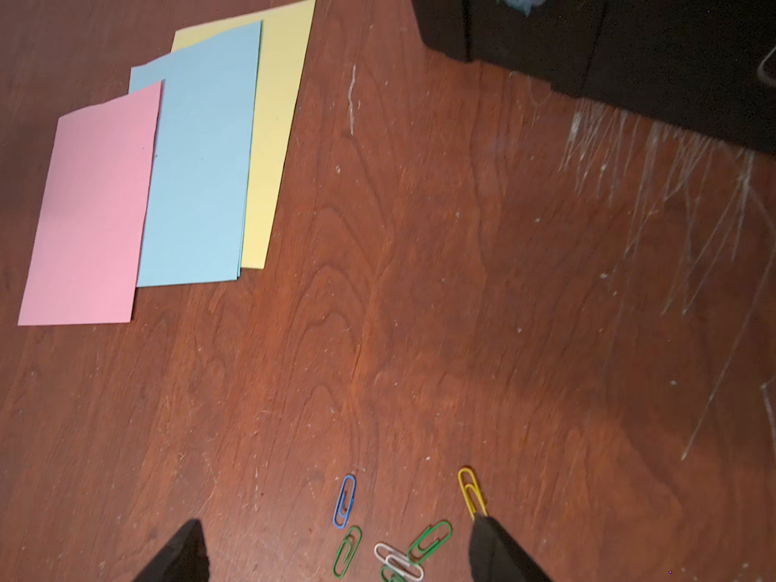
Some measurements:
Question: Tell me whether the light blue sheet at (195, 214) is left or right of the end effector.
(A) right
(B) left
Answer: B

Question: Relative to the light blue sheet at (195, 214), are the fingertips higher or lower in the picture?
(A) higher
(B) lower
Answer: B

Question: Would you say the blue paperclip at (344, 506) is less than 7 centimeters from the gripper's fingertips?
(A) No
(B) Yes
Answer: A

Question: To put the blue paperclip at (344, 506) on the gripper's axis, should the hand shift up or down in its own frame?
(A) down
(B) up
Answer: A

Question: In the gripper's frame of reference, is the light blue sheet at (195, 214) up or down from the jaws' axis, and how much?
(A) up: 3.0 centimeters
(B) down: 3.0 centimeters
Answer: A

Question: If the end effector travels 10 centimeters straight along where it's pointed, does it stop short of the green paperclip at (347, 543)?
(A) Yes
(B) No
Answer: B

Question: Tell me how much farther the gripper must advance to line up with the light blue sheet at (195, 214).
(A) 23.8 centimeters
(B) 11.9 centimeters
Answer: A

